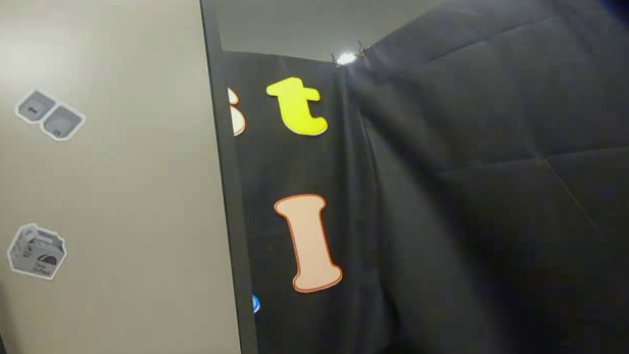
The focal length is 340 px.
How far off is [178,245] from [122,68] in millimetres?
202

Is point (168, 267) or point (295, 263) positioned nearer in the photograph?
point (168, 267)

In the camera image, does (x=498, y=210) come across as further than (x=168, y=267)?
Yes

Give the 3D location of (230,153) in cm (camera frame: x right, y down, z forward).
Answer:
(-7.7, -2.6, 29.9)

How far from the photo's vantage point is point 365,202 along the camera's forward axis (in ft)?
3.674

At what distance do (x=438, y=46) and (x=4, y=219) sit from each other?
1083 millimetres

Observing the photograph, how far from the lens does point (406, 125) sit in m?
1.022

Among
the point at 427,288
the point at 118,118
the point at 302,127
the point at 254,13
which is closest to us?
the point at 118,118

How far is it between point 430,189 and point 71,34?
0.910 meters

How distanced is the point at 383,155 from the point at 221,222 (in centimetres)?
90.4

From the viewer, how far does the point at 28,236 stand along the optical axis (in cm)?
18.2

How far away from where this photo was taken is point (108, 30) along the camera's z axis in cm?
26.1

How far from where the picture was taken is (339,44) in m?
1.389

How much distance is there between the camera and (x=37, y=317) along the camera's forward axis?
168 mm

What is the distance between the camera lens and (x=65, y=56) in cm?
23.2

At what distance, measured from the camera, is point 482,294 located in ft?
2.369

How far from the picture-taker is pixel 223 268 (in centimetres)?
27.0

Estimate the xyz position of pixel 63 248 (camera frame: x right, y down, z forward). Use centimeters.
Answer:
(-19.8, 5.5, 19.8)

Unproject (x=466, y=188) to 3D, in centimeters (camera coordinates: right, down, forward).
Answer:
(40.7, 0.8, 81.4)

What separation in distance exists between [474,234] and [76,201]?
84.3 centimetres

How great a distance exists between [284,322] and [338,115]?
2.822 feet

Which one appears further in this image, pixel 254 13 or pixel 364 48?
pixel 254 13

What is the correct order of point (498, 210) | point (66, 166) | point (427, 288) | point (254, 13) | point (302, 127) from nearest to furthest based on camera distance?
point (66, 166)
point (498, 210)
point (427, 288)
point (302, 127)
point (254, 13)
